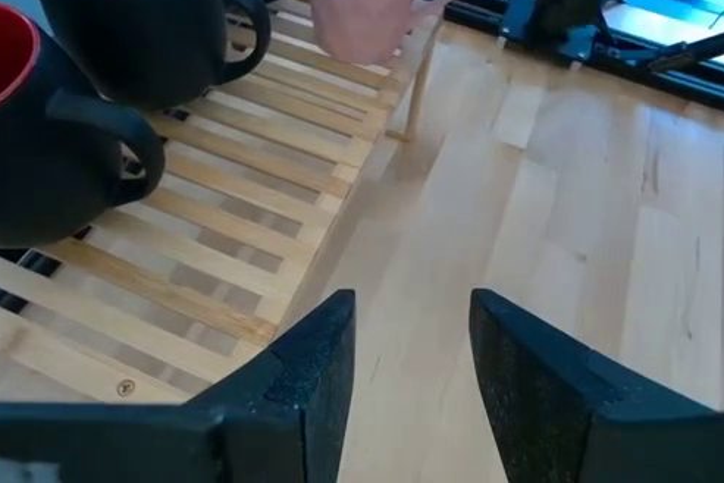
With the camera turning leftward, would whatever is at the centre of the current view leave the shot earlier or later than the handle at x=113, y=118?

earlier

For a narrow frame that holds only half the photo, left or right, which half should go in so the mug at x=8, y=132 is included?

left

